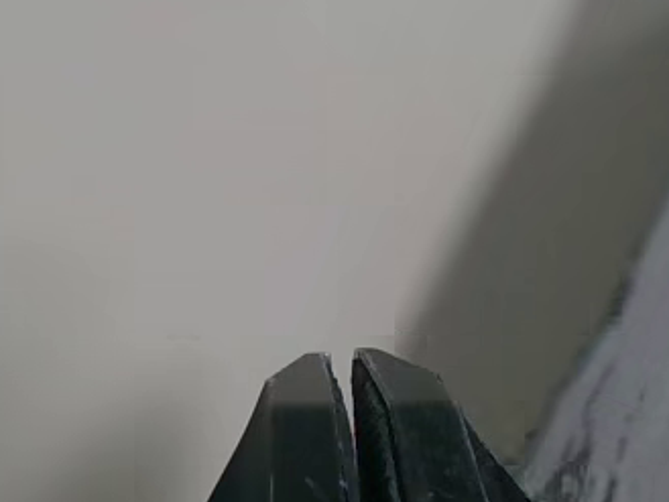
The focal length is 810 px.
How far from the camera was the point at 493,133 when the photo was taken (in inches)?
6.61

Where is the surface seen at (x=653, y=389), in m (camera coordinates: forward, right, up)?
(0.144, 0.056, -0.025)

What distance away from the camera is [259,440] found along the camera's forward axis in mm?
75

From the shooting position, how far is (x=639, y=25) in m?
0.174

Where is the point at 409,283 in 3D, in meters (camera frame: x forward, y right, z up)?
(0.156, 0.014, -0.007)

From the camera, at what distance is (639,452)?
5.49 inches

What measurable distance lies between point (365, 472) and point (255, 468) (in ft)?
0.036

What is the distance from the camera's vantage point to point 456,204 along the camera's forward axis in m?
0.162

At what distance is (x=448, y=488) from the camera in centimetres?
6.8

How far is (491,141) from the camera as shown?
16.7 cm

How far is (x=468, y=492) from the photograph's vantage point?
0.068 meters

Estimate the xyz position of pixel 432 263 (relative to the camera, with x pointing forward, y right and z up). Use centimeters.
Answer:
(15.7, 1.9, -0.3)

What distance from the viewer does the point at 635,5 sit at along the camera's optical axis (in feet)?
0.579
